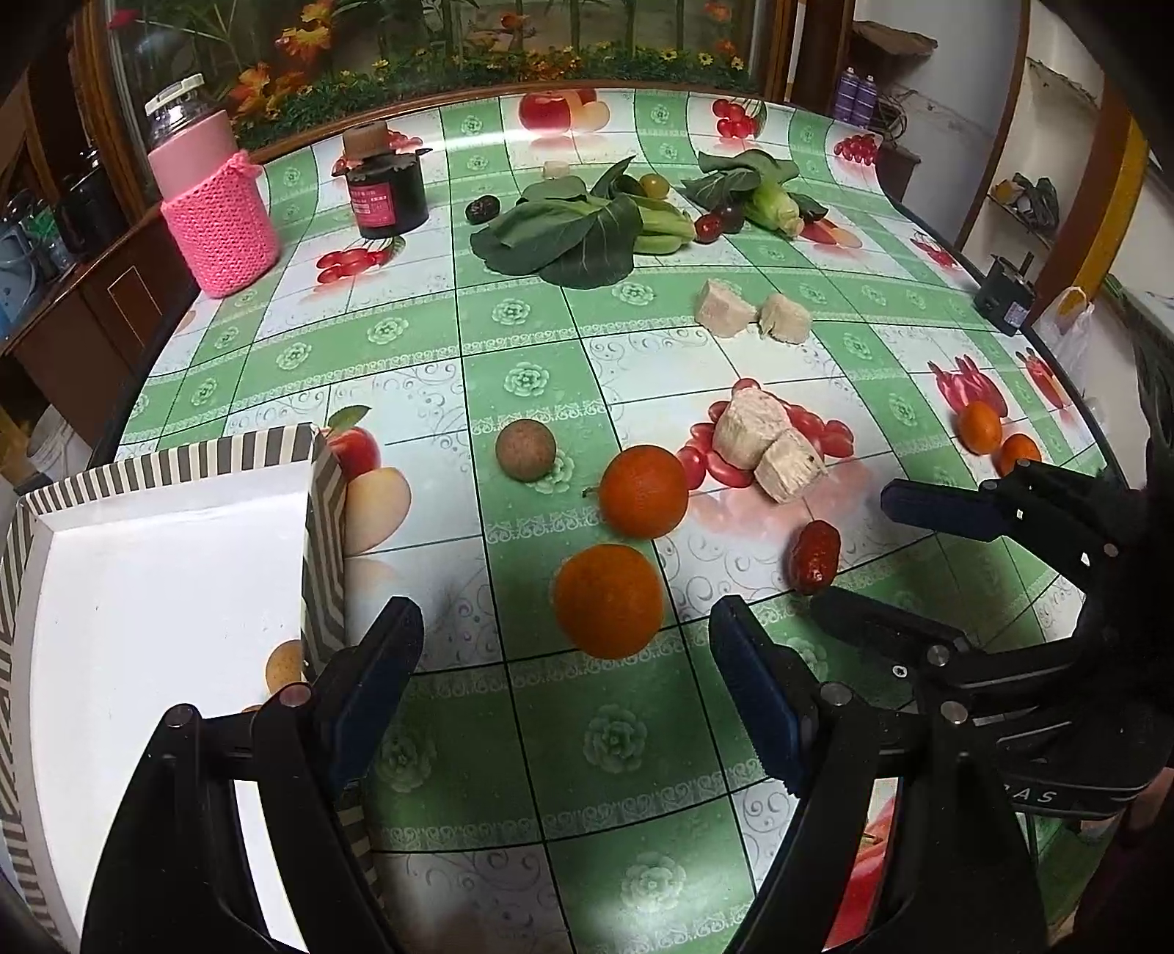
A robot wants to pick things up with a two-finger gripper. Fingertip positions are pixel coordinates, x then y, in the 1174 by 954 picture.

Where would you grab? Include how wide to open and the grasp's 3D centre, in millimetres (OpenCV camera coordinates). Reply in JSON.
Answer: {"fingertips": [[522, 515], [533, 415]], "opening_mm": 46, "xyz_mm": [-14, -7, 170]}

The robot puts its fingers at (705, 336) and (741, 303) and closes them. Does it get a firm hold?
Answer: Yes

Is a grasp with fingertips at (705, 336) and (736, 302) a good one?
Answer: Yes

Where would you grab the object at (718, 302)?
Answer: [[694, 346], [735, 291]]

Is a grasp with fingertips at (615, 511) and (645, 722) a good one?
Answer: No

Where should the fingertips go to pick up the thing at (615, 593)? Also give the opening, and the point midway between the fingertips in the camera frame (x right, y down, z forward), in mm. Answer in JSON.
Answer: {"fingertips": [[524, 587], [689, 636]], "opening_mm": 55, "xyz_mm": [13, 41, 136]}

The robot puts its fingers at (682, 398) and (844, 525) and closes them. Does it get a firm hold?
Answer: Yes

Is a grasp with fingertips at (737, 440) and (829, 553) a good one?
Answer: No

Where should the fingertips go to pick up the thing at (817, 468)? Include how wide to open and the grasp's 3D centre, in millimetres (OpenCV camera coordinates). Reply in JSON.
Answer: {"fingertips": [[689, 481], [819, 434]], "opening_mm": 70, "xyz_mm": [79, -10, 170]}

